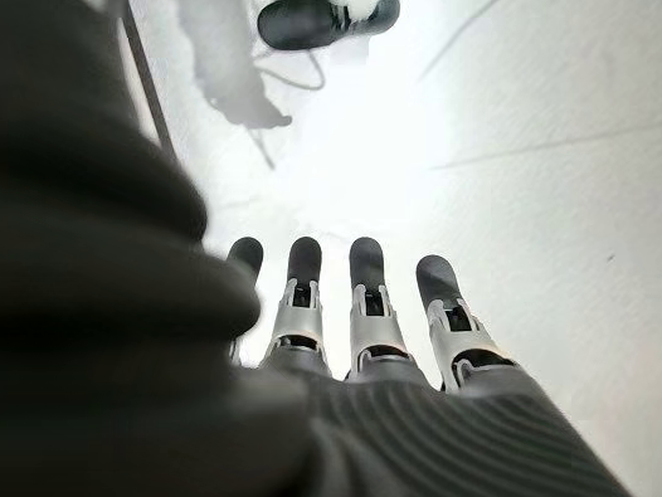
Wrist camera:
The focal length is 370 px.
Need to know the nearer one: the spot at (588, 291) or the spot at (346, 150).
the spot at (346, 150)

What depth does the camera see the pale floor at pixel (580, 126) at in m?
approximately 0.556 meters

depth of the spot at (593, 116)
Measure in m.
approximately 0.552 meters

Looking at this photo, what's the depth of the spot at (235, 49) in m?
approximately 0.478 meters

